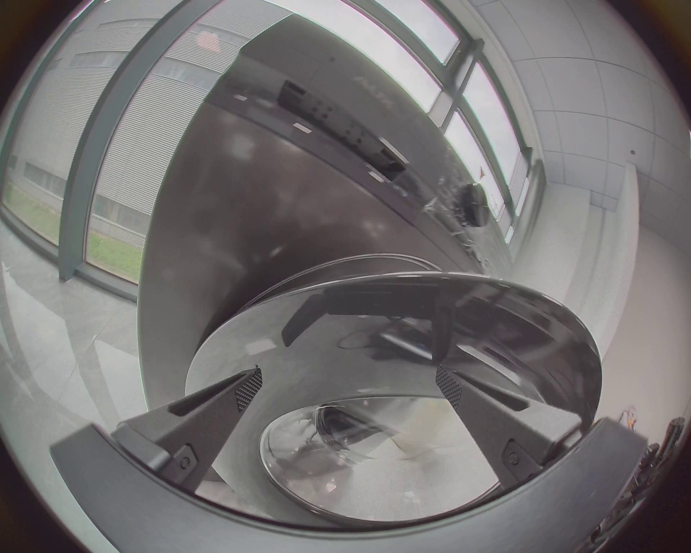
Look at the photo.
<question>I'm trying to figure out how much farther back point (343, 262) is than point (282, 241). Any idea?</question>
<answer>Looks like 3.0 centimeters.</answer>
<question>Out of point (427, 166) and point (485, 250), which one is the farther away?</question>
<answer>That would be point (485, 250).</answer>
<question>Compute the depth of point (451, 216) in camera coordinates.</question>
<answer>Roughly 19.5 centimeters.</answer>
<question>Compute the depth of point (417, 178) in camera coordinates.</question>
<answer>About 15.8 centimeters from the camera.</answer>
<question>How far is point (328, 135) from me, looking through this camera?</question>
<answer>Depth: 12.3 centimeters.</answer>
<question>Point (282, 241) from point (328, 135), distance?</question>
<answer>roughly 9.0 centimeters</answer>
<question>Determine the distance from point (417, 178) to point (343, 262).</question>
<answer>Somewhere around 10.8 centimeters.</answer>
